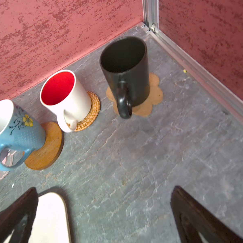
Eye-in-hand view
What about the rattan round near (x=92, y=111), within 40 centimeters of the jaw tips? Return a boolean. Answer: true
